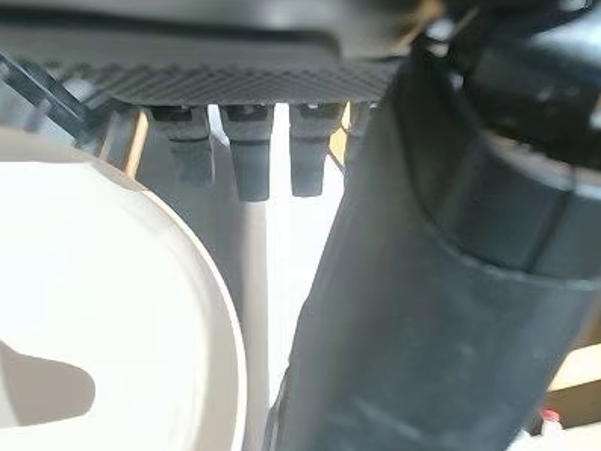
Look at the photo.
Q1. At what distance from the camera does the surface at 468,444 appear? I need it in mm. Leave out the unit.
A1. 64

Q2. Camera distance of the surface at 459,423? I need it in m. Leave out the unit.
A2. 0.061

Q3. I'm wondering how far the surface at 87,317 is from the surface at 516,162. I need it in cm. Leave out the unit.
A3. 19.7

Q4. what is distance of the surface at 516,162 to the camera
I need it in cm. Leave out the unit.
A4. 4.6

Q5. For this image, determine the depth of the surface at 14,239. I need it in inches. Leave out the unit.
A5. 7.8

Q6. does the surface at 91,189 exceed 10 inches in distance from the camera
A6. no

